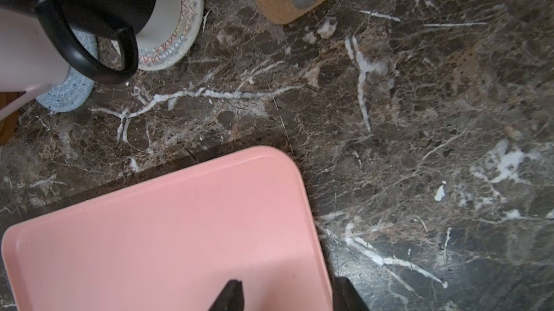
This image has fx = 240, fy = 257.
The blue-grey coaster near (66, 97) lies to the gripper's left.
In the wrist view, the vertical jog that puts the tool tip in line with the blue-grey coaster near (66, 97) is 29mm up.
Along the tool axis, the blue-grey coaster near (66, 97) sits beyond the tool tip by 191mm.
